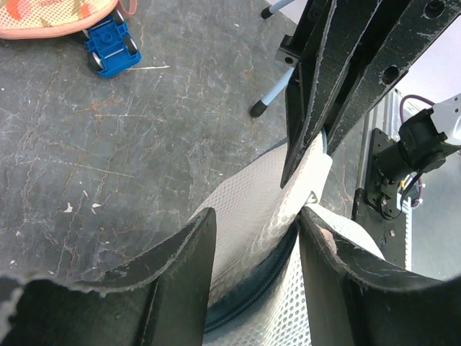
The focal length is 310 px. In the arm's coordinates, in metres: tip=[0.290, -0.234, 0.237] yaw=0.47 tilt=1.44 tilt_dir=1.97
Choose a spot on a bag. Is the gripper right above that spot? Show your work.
Bag: pixel (11, 19)
Spot straight below the gripper: (255, 212)
Offset right in the picture ~ -0.208 m
Offset up in the picture ~ 0.250 m
Picture right, in the arm's axes = (cos(yaw), sin(yaw)) = (cos(0.47), sin(0.47)) = (0.892, 0.453)
Picture up, in the arm's axes = (-sin(yaw), cos(yaw)) = (-0.453, 0.892)
Move = offset right * picture right + offset up * picture up = -0.208 * (0.892, 0.453) + 0.250 * (-0.453, 0.892) = (-0.299, 0.129) m
Goal = tip + move = (0.290, -0.234) + (-0.299, 0.129) = (-0.009, -0.105) m
Distance to move = sqrt((-0.299)**2 + 0.129**2) = 0.326 m
Lined up (within 0.02 m)? 0.326 >= 0.02, so no
